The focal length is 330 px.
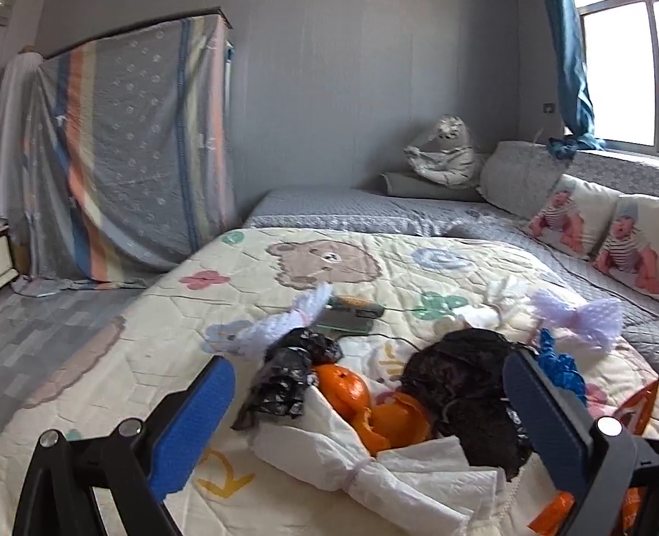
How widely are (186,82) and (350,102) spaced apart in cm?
115.2

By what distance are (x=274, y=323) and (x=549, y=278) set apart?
486 millimetres

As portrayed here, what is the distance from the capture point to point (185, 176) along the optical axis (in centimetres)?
176.4

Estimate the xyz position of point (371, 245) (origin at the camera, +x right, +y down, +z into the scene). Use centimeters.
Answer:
(8.5, -4.5, 67.8)

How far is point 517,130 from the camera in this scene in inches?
89.62

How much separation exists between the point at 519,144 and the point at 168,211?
7.595ft

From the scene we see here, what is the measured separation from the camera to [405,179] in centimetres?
211.9

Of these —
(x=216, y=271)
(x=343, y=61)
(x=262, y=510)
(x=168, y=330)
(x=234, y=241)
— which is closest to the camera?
(x=262, y=510)

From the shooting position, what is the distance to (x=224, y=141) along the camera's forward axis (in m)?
1.83

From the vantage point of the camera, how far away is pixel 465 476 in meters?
0.15

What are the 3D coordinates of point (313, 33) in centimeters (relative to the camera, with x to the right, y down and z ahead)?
(-16.3, -167.1, 196.0)

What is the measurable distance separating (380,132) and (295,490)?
94.31 inches

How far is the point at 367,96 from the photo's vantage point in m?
2.17

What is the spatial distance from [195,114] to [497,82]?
2253 mm

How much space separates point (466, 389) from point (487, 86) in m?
2.72

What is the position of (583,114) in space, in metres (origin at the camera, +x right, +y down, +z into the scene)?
(1.472, -0.923, 1.386)

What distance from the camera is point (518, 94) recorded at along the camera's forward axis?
2171 millimetres

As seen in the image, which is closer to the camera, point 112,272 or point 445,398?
point 445,398

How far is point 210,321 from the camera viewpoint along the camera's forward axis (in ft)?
1.32

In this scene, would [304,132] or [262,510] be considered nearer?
[262,510]

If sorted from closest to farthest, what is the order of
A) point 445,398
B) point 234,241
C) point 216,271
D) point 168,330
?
1. point 445,398
2. point 168,330
3. point 216,271
4. point 234,241

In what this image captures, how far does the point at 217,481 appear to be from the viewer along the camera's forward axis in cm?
18.8

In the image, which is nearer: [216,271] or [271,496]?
[271,496]
